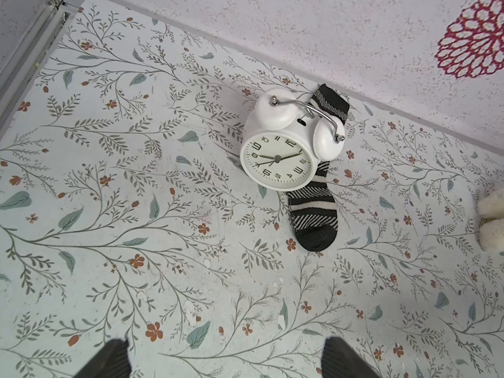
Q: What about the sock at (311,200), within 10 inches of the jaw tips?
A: no
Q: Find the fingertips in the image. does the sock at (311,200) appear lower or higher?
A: In the image, the sock at (311,200) appears higher than the fingertips.
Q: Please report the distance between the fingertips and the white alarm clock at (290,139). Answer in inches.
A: 10.0 inches from the fingertips.
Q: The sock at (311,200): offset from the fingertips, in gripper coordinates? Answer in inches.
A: It's 4.7 inches right, 3.8 inches down and 11.9 inches forward in the gripper's frame.
